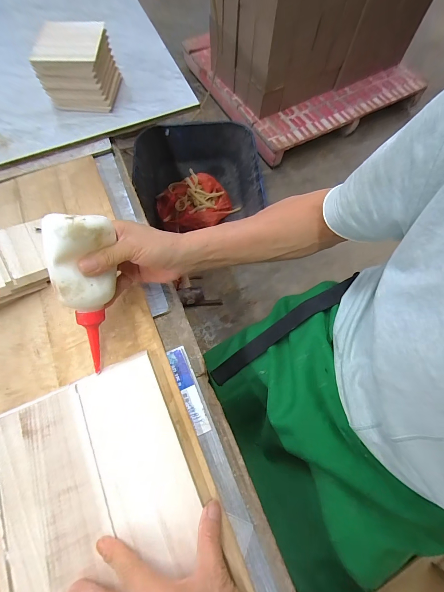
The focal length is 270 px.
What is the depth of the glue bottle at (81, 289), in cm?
28.6
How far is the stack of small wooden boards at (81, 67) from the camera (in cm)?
44.4
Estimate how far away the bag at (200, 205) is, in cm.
120.5
